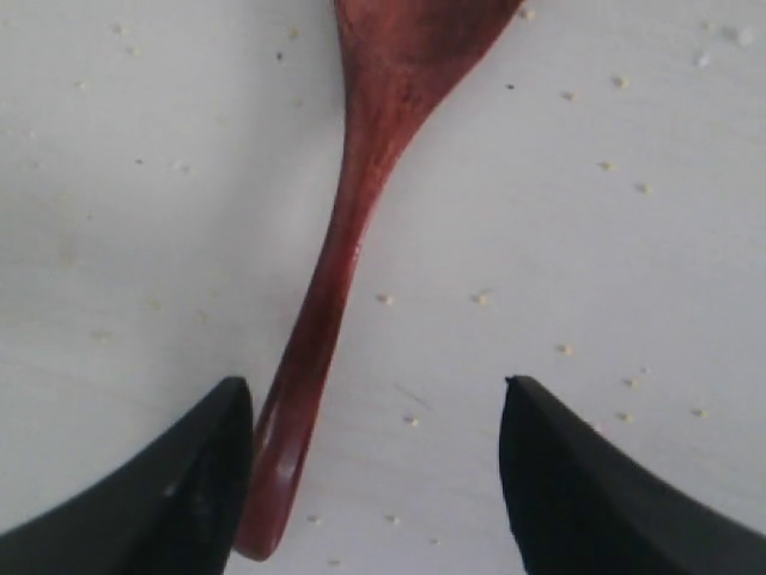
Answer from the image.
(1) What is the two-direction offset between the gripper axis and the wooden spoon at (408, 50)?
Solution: 0.7 cm right and 7.0 cm up.
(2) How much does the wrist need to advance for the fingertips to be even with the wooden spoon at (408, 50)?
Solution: Approx. 3.1 cm.
